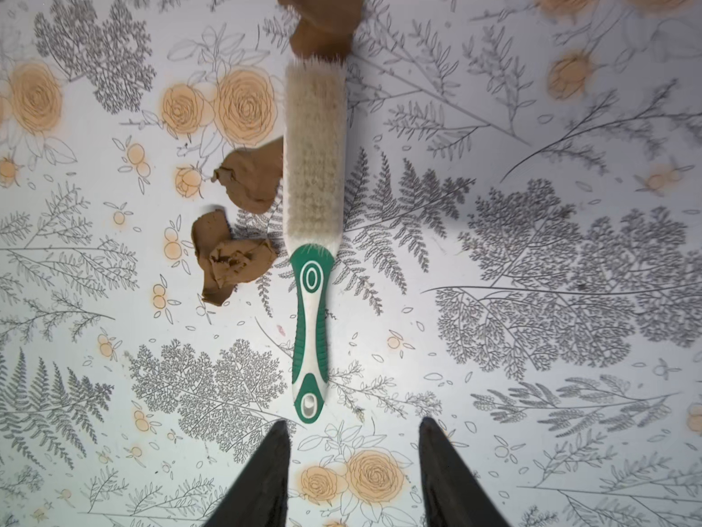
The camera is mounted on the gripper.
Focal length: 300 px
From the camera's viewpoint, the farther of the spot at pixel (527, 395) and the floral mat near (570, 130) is the spot at pixel (527, 395).
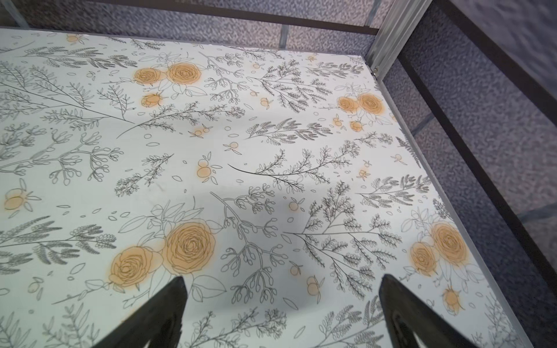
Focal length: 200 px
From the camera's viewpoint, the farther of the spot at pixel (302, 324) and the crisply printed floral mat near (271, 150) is the crisply printed floral mat near (271, 150).
